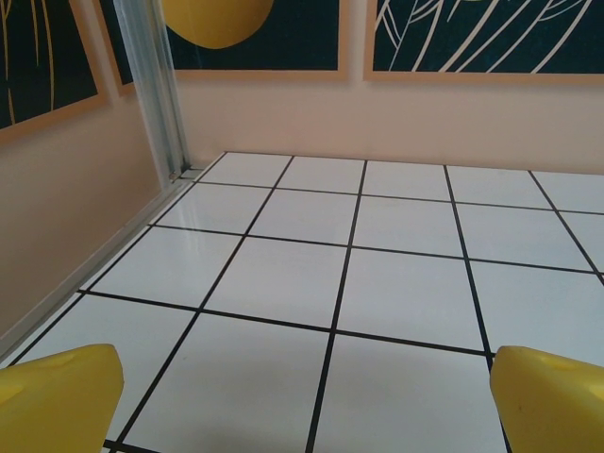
what depth is the aluminium post located at (156, 91) at
In mm, please.

486 mm.

From where this photo was taken, how far away is the surface at (278, 326), in mm?

262 mm.

Which is closer: the surface at (330, 77), the surface at (398, 387)?

The surface at (398, 387).

What distance separates the surface at (206, 327) from the camera, in mm?

262 mm.

How far is the aluminium post located at (156, 91) away from the surface at (44, 384), in mm?

483 mm.

From the camera, how far is the surface at (454, 231), in mm?

353 mm.

